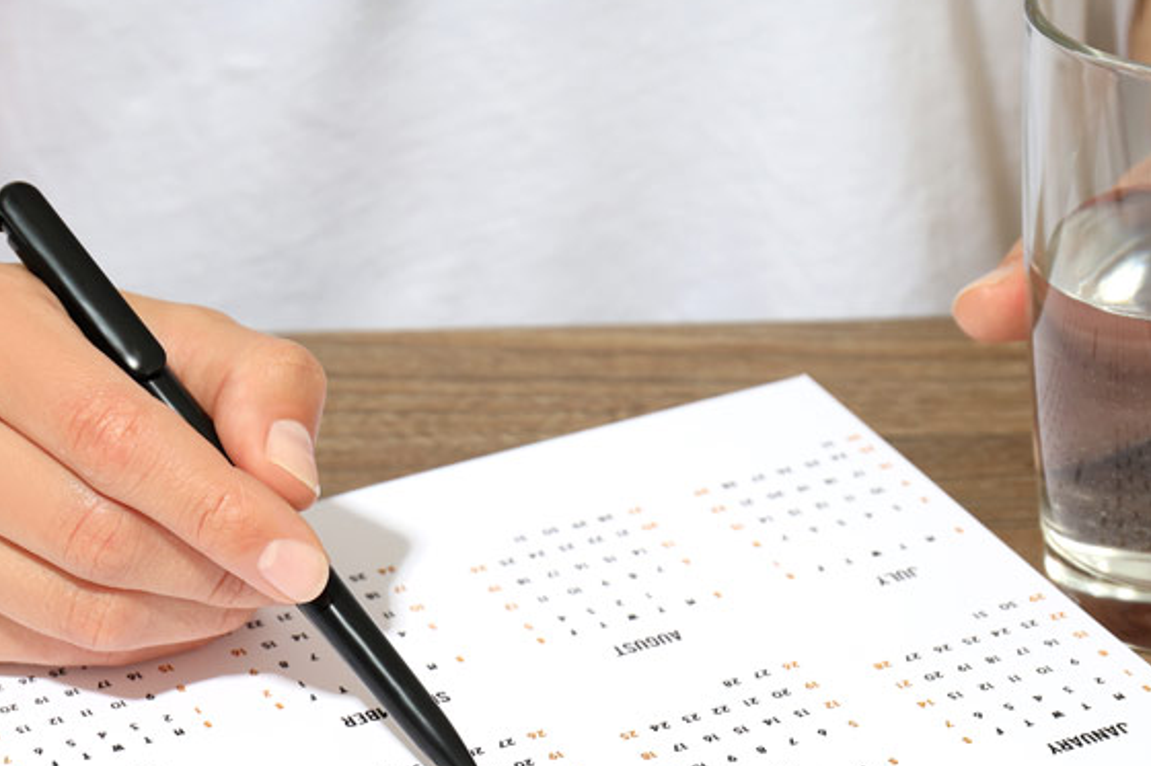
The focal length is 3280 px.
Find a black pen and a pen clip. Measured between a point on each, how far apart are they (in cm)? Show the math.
Black pen: at (167, 387), depth ≈ 54.9 cm
Pen clip: at (77, 280), depth ≈ 55.9 cm
Gap in the image plane ≈ 2.5 cm
Depth gap = 55.9 - 54.9 = 1.0 cm
Total distance = sqrt(gap in the image plane^2 + depth gap^2) = sqrt(2.5^2 + 1.0^2) = 2.7 cm
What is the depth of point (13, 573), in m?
0.537
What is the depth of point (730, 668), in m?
0.541
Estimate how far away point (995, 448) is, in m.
0.628
